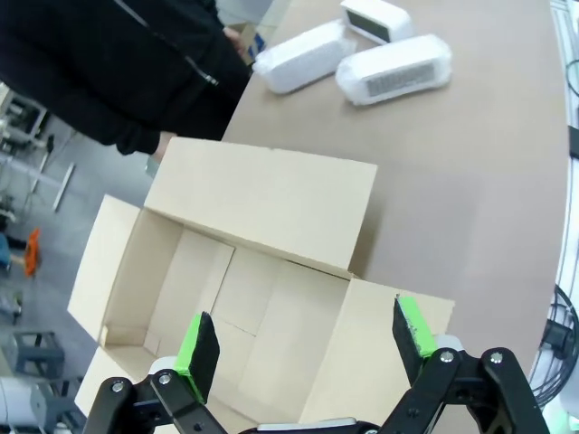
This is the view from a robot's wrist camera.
- depth of the cardboard box at x=263, y=203: 39.5 centimeters
- depth of the point at x=43, y=38: 43.1 centimeters
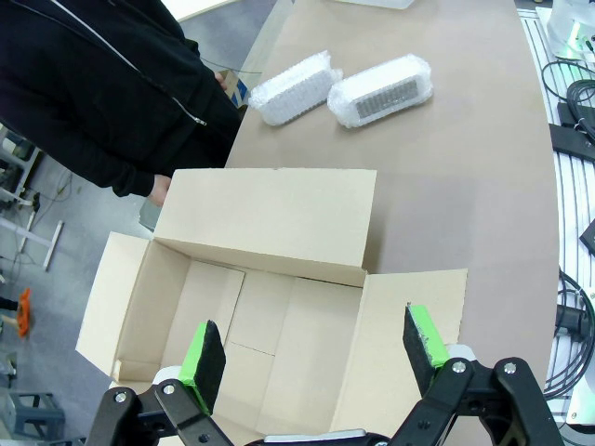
- depth of the point at x=404, y=168: 50.2 centimeters
- depth of the open brown cardboard box at x=231, y=307: 52.7 centimeters
